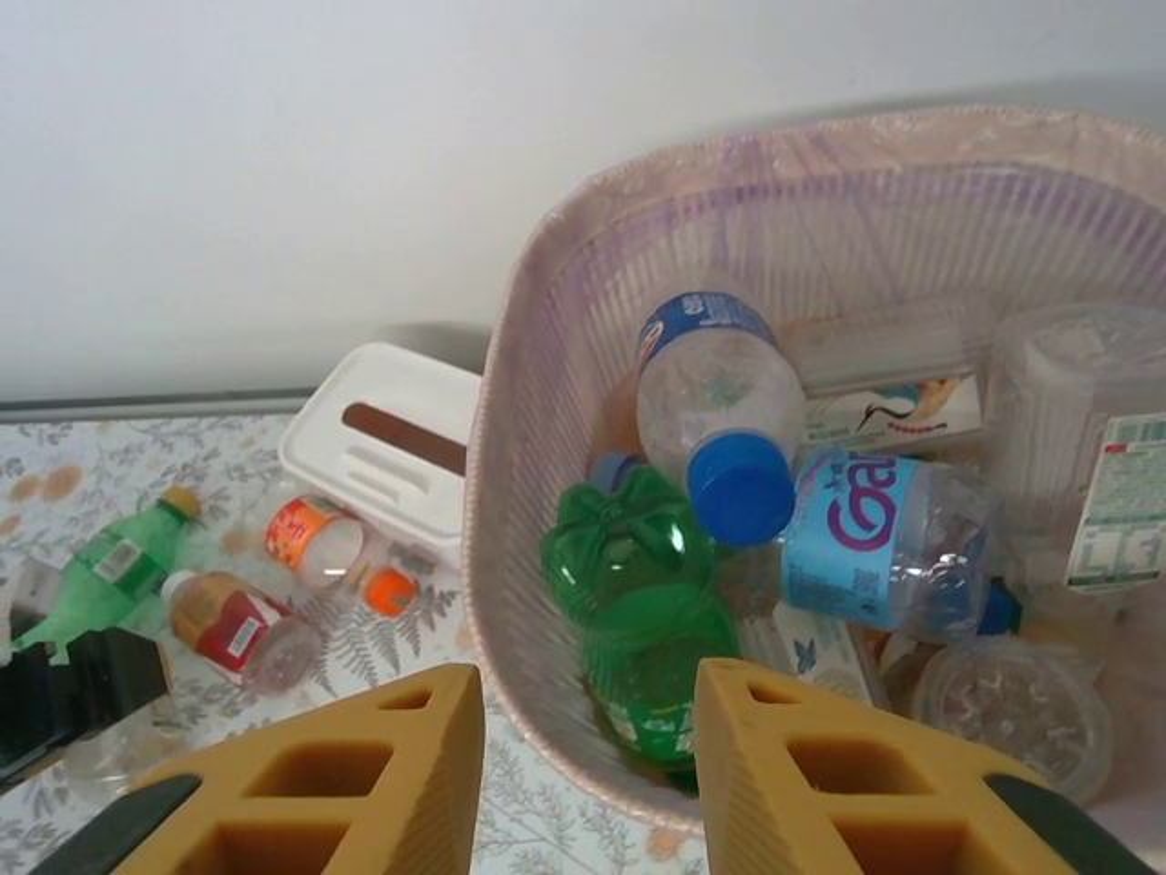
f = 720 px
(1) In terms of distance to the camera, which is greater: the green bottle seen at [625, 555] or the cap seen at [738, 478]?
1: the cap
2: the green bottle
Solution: 2
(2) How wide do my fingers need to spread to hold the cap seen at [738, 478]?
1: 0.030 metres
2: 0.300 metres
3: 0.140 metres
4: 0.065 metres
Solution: 1
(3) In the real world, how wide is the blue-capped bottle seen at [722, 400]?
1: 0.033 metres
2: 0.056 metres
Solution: 2
